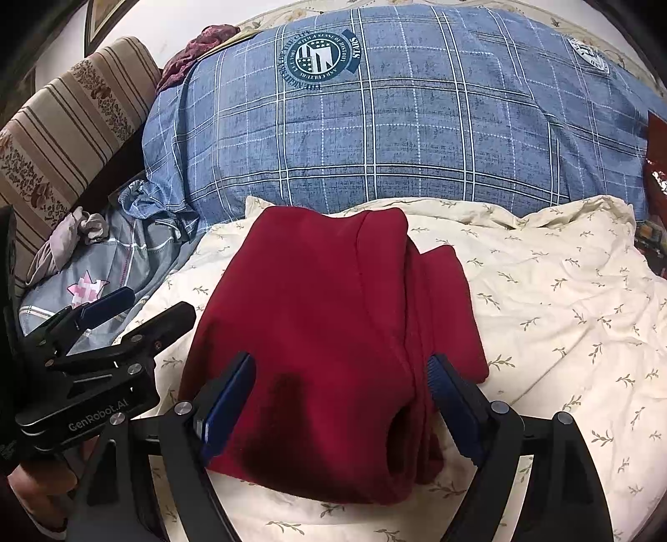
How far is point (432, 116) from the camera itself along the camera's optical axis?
0.322 m

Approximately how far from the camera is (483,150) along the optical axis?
1.029 ft

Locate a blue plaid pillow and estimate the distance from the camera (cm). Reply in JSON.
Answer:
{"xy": [396, 125], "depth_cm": 34.4}

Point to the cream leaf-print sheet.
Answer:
(563,300)

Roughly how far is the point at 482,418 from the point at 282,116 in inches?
19.38

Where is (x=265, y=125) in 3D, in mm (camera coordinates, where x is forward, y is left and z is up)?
(397, 136, 299)

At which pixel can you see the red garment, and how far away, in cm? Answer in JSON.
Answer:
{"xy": [329, 334], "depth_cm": 16.3}

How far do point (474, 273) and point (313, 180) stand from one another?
11.76 inches

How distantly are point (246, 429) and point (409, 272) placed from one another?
0.512ft

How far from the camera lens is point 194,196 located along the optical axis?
1.604 feet

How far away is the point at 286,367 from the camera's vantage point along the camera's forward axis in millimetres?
148

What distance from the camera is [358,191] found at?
40.1cm

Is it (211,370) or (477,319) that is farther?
(477,319)

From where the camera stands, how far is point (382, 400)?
0.124 meters

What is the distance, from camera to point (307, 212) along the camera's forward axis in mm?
280

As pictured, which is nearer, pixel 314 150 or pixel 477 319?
pixel 477 319

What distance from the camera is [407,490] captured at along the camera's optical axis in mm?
92

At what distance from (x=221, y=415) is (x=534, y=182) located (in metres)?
0.466

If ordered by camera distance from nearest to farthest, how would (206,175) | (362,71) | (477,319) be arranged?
1. (477,319)
2. (362,71)
3. (206,175)

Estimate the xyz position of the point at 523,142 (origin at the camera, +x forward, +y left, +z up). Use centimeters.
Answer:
(28.0, -29.4, 22.8)
